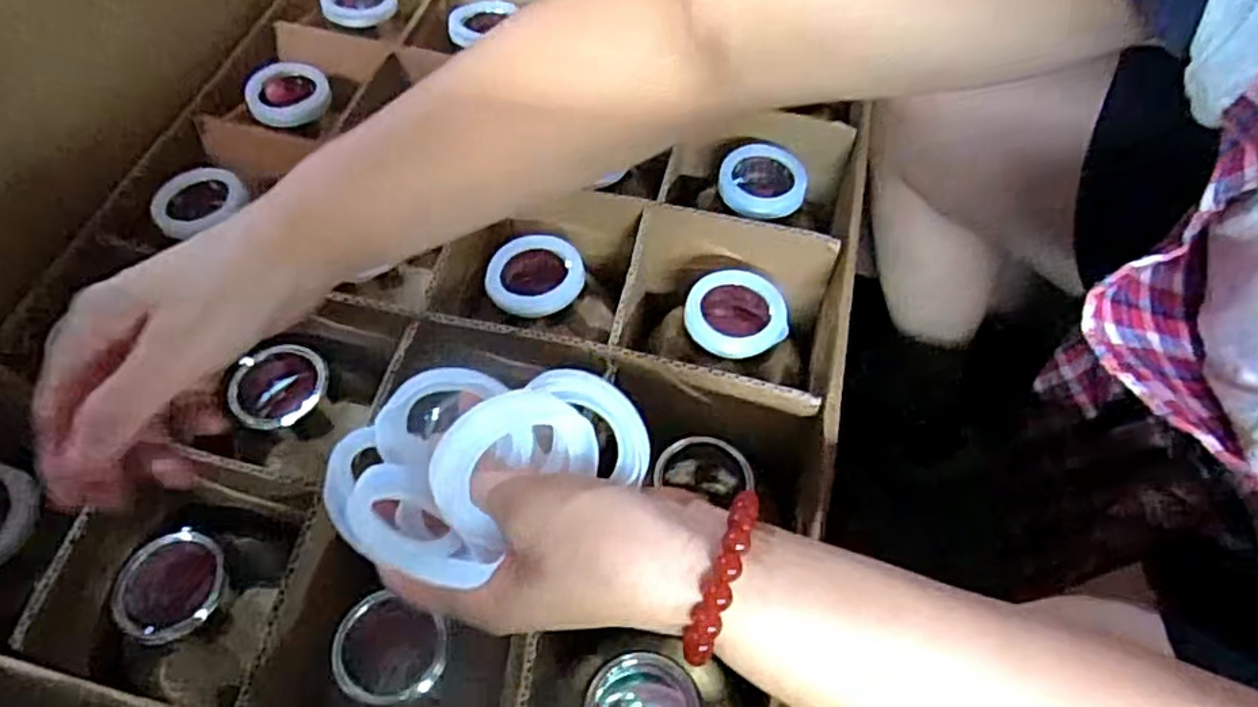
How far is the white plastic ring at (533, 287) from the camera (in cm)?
48.5
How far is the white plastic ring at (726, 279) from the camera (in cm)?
47.1
